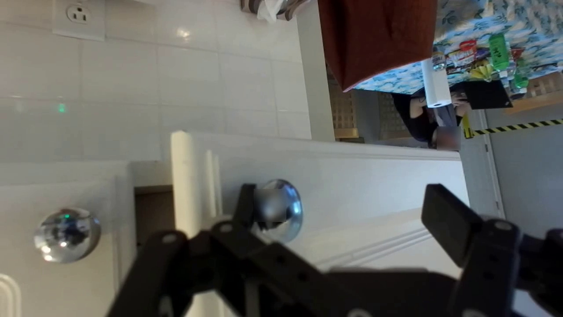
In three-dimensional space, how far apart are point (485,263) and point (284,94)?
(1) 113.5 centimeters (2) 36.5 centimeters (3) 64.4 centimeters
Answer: 3
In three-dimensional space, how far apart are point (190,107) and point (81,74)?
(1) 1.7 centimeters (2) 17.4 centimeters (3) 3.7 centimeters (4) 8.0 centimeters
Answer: 2
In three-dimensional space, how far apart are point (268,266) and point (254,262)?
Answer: 0.4 centimeters
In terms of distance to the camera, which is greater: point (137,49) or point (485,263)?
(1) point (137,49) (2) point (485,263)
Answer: 1
